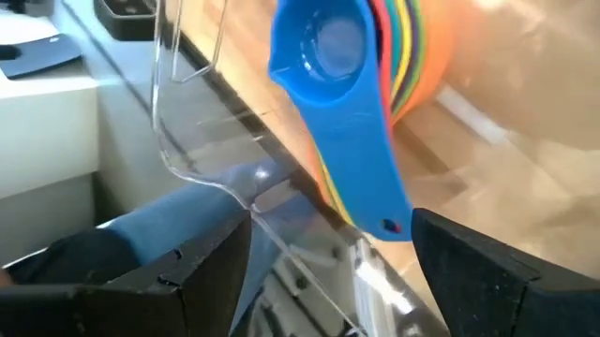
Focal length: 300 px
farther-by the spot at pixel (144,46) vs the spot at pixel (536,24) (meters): 1.80
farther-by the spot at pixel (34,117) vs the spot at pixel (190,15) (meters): 2.16
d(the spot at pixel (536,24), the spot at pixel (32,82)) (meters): 3.23
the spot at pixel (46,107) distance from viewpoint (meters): 2.46
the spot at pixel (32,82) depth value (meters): 2.37
